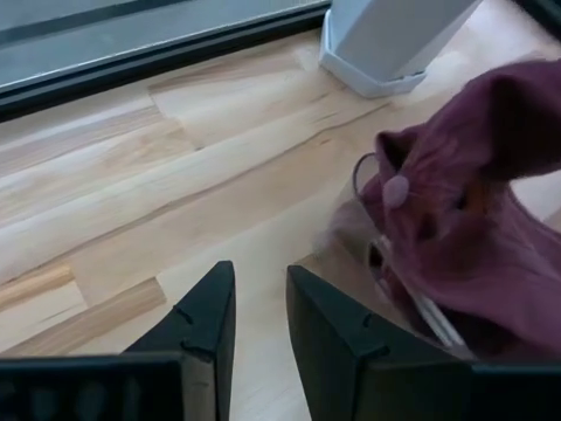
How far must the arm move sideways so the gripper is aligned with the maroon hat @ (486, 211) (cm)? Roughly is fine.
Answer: From here, 15 cm right.
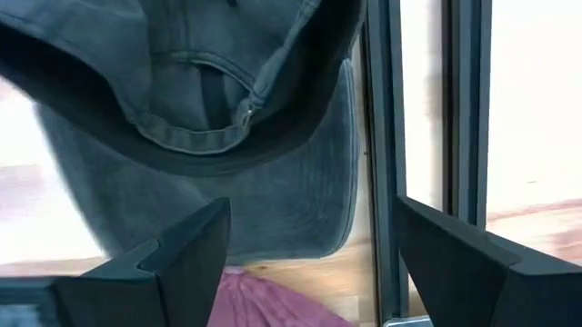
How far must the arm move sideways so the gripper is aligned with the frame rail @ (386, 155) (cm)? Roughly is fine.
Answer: From here, 5 cm right.
